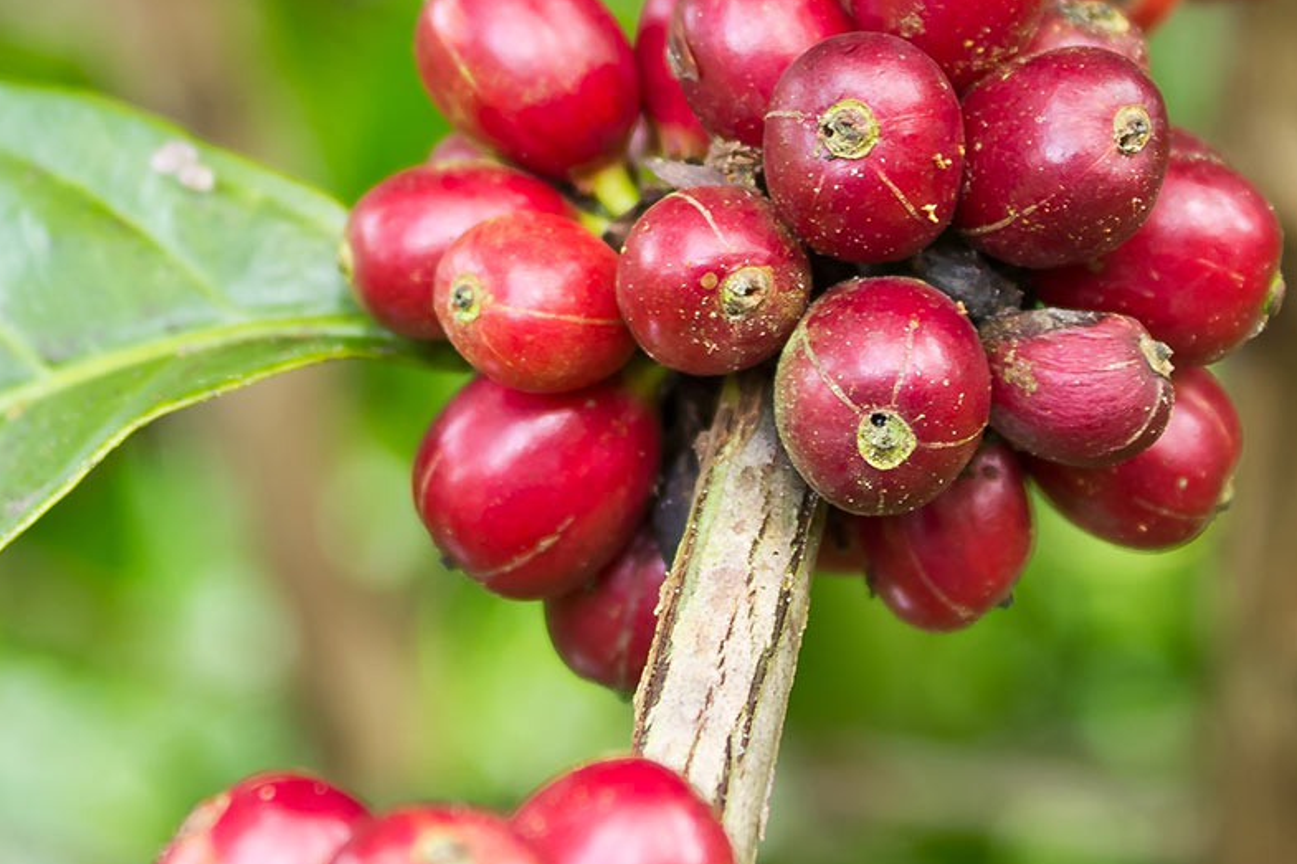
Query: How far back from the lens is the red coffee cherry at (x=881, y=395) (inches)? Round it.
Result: Depth: 7 inches.
